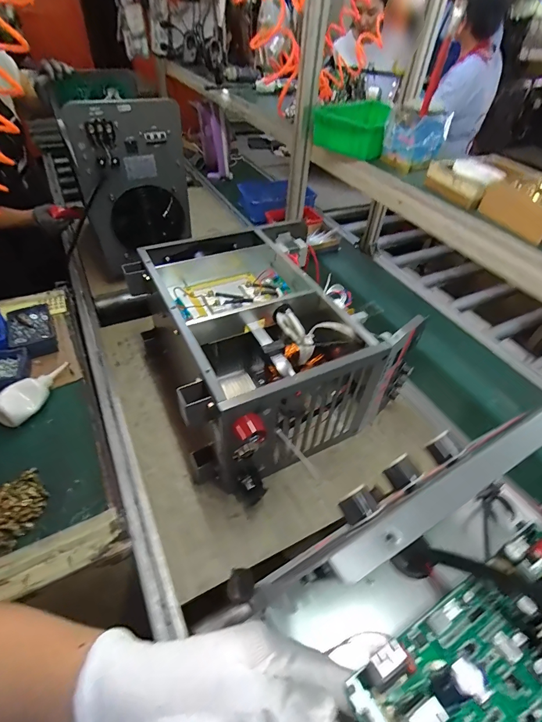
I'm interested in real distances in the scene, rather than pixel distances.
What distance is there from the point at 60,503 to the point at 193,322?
39.4 cm

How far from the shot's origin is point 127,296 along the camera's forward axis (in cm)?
111.6

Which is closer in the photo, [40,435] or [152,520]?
[152,520]

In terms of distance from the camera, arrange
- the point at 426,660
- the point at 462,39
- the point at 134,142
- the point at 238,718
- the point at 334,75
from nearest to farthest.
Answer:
the point at 238,718 < the point at 426,660 < the point at 134,142 < the point at 462,39 < the point at 334,75

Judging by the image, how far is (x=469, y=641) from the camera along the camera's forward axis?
23.7cm

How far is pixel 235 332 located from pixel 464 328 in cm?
89.5

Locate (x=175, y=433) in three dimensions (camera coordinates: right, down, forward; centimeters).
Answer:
(-19.6, 14.9, 74.0)

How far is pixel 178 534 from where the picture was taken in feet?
2.00

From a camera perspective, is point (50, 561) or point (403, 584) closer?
point (403, 584)

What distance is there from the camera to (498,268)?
650 mm

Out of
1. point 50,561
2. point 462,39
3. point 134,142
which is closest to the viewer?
point 50,561

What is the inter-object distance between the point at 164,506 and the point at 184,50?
7.766 feet

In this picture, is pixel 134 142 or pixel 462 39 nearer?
pixel 134 142

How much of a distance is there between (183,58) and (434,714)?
2.62 metres

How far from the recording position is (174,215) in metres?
1.11

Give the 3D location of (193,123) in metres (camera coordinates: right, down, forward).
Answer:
(-0.496, -1.517, 2.289)

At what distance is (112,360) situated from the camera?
89.5cm

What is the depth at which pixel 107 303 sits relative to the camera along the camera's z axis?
1.10m

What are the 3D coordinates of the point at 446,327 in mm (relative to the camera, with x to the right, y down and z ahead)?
(659, -126, 1347)

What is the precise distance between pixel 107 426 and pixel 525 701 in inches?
28.74

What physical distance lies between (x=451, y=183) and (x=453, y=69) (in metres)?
1.43

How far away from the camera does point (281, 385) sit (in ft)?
1.68

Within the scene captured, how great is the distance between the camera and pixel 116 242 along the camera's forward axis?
109.9 cm
